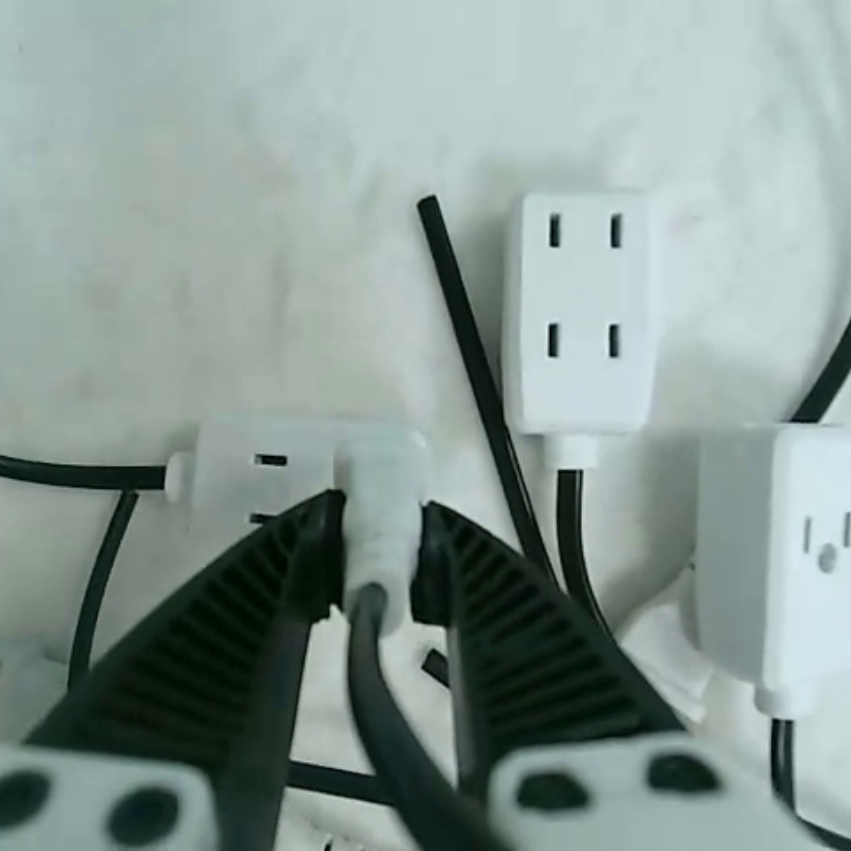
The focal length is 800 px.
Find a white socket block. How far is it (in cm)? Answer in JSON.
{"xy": [249, 476], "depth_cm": 18.7}
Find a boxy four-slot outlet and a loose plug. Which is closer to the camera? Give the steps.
Boxy four-slot outlet: at (582, 311), depth ≈ 16.1 cm
Loose plug: at (16, 681), depth ≈ 18.5 cm
Compare the depths: 16.1 < 18.5
Answer: boxy four-slot outlet
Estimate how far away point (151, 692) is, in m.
0.089
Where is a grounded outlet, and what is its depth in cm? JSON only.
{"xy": [786, 541], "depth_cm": 14.8}
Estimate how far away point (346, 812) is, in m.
0.183
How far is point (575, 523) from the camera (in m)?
0.171
